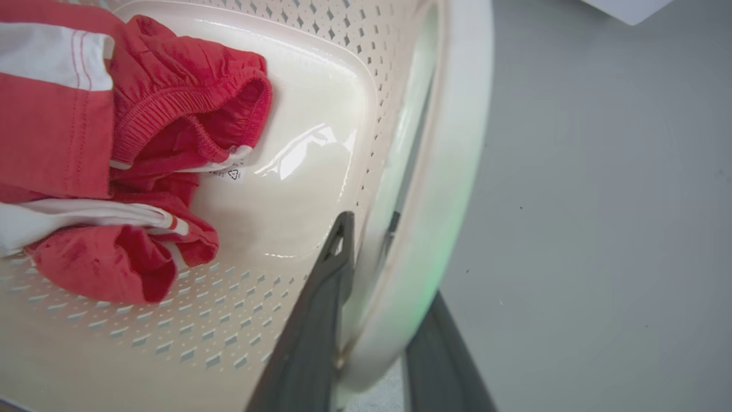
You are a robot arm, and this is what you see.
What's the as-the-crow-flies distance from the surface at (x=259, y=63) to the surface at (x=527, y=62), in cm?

26.3 centimeters

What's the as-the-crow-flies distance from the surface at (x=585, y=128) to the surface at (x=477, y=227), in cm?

14.9 centimeters

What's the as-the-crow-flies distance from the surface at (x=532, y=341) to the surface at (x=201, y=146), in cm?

33.8 centimeters

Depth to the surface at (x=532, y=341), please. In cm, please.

26.5 centimeters

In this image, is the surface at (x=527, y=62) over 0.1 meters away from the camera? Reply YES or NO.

YES

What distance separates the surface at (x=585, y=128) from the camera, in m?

0.279 meters

